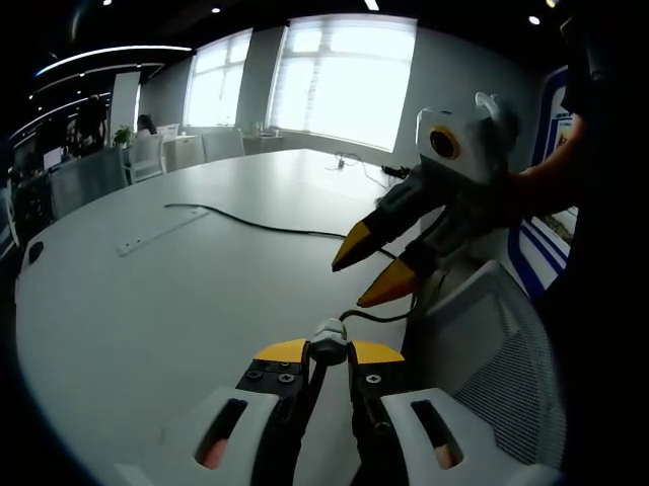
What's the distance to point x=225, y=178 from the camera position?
Approx. 84.6 cm
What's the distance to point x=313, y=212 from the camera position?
Approx. 66.9 cm
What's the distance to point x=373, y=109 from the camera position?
Approx. 202.8 cm
